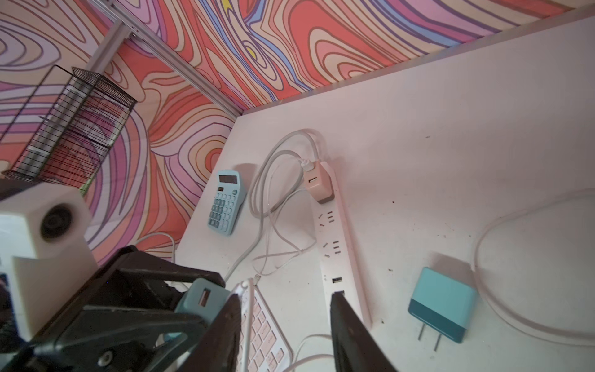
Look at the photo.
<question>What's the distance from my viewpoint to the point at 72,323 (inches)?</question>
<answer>5.0 in</answer>
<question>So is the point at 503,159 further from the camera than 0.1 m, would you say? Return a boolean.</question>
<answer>True</answer>
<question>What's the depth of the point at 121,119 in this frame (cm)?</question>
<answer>51.8 cm</answer>
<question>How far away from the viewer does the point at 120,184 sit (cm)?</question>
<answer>60.1 cm</answer>
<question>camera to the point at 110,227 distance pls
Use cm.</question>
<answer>59.5 cm</answer>
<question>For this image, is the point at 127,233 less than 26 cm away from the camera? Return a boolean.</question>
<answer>False</answer>
